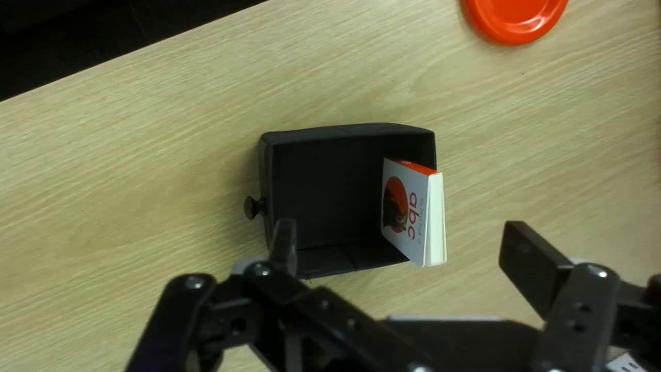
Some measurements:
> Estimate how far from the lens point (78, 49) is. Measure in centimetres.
About 95.8 cm.
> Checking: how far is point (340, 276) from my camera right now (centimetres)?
About 46.9 cm.
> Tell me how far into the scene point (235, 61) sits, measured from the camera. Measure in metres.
About 0.375 m.
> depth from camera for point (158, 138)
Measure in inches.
About 14.7 in.
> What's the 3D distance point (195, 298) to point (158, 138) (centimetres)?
About 31.6 cm.
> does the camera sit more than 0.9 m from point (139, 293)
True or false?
False.
